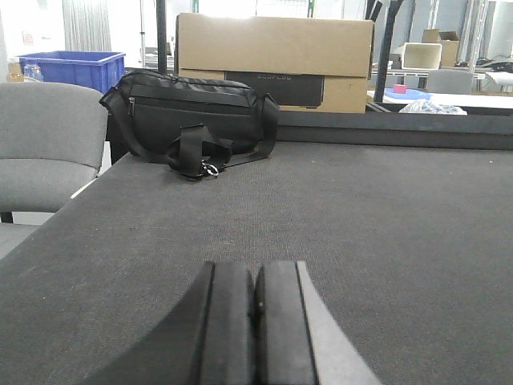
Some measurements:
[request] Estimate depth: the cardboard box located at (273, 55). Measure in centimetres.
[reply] 91.7 cm
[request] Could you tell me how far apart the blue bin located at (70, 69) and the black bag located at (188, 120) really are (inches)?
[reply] 35.9 in
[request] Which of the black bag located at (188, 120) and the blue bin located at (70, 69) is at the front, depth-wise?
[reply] the black bag
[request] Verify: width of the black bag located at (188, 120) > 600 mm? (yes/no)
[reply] no
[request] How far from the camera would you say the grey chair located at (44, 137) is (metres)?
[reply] 1.203 m
